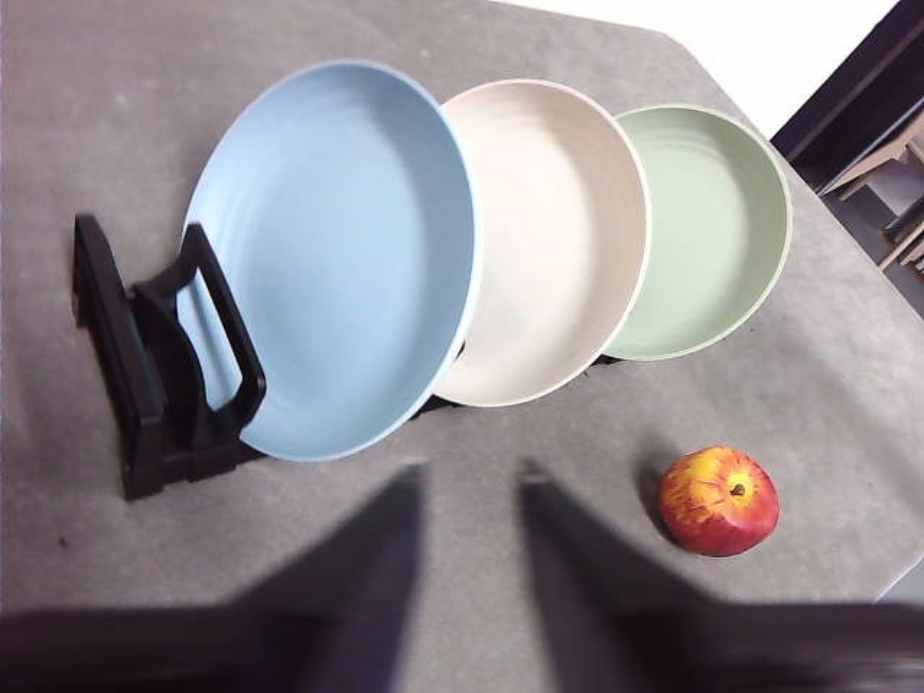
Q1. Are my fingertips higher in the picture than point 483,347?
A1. No.

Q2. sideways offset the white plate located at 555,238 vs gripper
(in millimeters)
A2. Roughly 51 mm to the right.

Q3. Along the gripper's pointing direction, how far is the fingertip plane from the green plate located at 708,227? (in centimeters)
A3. Something like 39.0 cm.

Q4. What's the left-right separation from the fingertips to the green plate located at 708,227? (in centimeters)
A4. 18.0 cm to the right, more or less.

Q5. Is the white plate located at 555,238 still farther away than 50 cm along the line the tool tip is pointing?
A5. No

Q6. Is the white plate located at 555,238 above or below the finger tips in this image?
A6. The white plate located at 555,238 appears above the finger tips in the image.

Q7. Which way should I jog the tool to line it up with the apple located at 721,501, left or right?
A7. Right for the apple located at 721,501.

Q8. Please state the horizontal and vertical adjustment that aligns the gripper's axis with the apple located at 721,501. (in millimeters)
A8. It's 163 mm to the right and 174 mm down in the gripper's frame.

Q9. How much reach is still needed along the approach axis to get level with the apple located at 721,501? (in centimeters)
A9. The apple located at 721,501 is 25.4 cm ahead.

